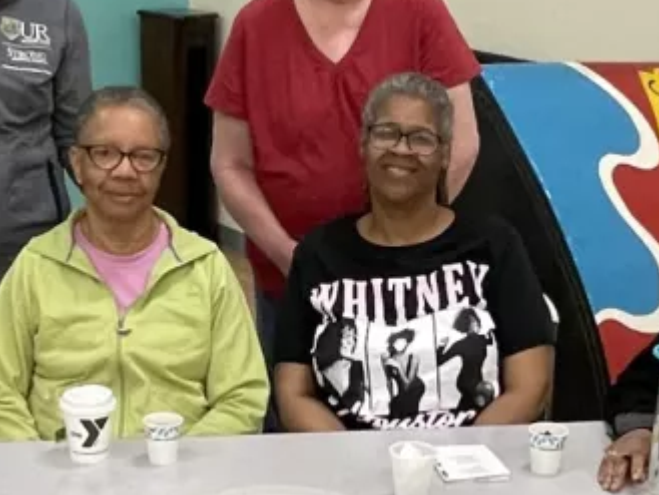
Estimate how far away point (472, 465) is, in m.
1.77
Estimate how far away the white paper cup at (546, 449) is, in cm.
175.8
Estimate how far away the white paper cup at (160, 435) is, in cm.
173.8
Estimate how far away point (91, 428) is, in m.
1.74
